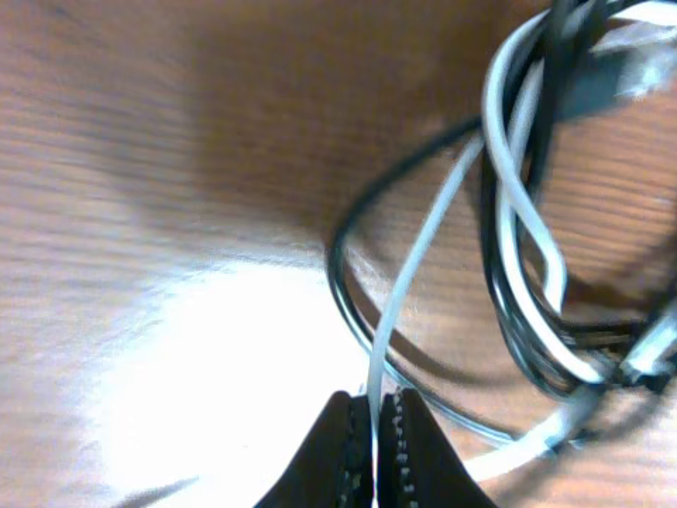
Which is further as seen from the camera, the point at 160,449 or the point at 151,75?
the point at 160,449

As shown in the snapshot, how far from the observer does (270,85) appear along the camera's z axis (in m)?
0.109

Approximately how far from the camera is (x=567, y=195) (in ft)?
0.419

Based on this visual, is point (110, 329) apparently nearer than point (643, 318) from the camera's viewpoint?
Yes

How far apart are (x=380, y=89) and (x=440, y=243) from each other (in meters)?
0.045

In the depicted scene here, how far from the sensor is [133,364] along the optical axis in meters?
0.127

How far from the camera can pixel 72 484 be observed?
137mm

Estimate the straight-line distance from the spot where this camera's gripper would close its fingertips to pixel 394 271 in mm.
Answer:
45

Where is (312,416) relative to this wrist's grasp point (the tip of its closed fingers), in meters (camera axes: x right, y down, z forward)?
(-0.015, 0.016, 0.046)

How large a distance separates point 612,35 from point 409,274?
8.1 cm

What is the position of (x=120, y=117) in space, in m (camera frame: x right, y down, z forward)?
(-0.049, -0.031, 0.107)

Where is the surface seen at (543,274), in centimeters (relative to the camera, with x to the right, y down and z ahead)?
(6.2, 0.6, 13.3)

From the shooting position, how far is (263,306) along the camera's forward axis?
0.416ft

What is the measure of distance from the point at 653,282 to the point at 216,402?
14.2cm

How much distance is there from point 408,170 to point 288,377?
0.068 meters

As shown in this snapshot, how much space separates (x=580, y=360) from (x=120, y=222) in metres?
0.135

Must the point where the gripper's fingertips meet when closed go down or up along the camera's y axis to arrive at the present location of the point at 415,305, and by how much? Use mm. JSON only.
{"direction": "up", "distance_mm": 19}

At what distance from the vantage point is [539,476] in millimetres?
162

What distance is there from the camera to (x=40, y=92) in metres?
0.104

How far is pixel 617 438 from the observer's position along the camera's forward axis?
161 millimetres

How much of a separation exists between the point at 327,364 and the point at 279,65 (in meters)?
0.082

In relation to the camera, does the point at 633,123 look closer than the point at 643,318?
Yes

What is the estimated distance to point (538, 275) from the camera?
0.133 m

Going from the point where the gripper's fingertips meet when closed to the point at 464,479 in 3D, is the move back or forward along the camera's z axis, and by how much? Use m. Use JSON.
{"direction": "back", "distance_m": 0.035}

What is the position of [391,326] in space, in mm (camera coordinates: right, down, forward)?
(16, 21, 134)
